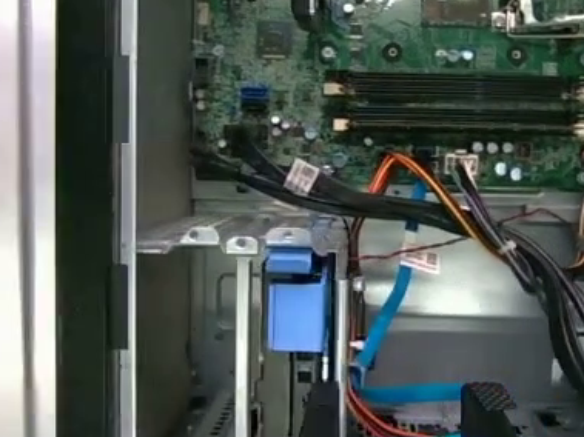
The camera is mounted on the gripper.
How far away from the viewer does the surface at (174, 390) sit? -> It's 36.1 centimeters away.
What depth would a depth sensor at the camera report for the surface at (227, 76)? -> About 37.4 centimeters from the camera.
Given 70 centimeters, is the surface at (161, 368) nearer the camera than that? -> Yes
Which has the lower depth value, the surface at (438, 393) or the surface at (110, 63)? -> The closer one is the surface at (110, 63).
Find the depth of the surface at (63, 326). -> 23.3 centimeters.
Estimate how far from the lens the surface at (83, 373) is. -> Depth: 23.4 centimeters.
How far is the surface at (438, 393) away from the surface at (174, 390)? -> About 15.8 centimeters apart.
